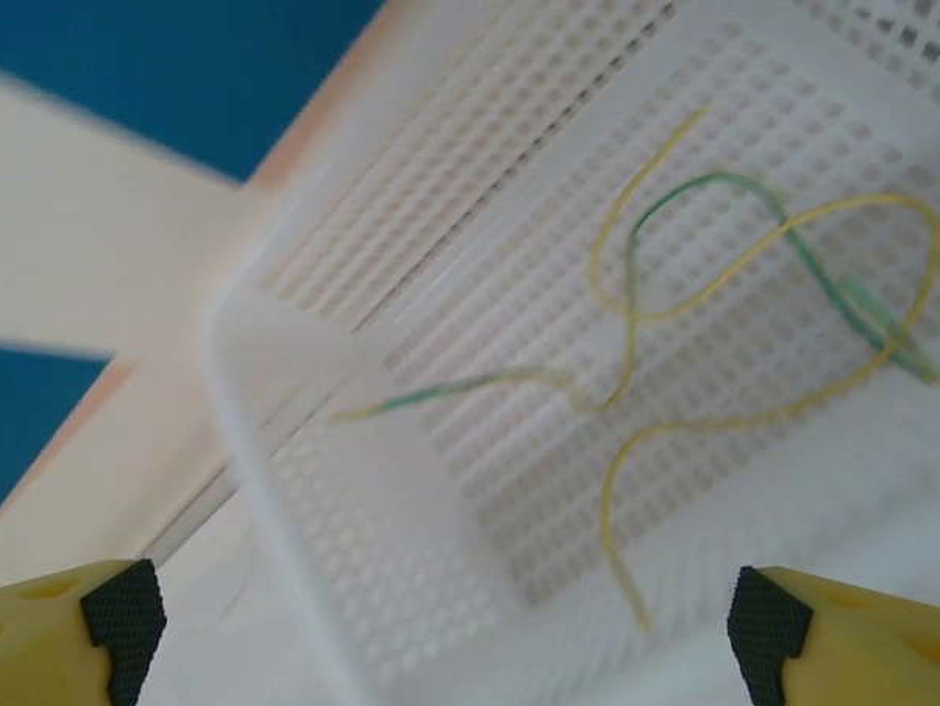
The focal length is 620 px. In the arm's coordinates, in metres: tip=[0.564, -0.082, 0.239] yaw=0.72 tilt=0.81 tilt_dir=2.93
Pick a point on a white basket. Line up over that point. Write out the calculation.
White basket: at (431, 530)
Spot straight below the gripper: (702, 514)
Gap right in the picture ≈ -0.132 m
Gap up in the picture ≈ -0.012 m
Picture right, in the arm's axes = (cos(yaw), sin(yaw)) = (cos(0.72), sin(0.72)) = (0.752, 0.659)
Picture up, in the arm's axes = (-sin(yaw), cos(yaw)) = (-0.659, 0.752)
Move = gap right × picture right + gap up × picture up = -0.132 × (0.752, 0.659) + (-0.012) × (-0.659, 0.752) = (-0.091, -0.096) m
Goal = tip + move = (0.564, -0.082) + (-0.091, -0.096) = (0.473, -0.178) m
Distance to move = √((-0.091)² + (-0.096)²) = 0.132 m
Lined up before moving (within 0.02 m)? 0.132 ≥ 0.02, so no
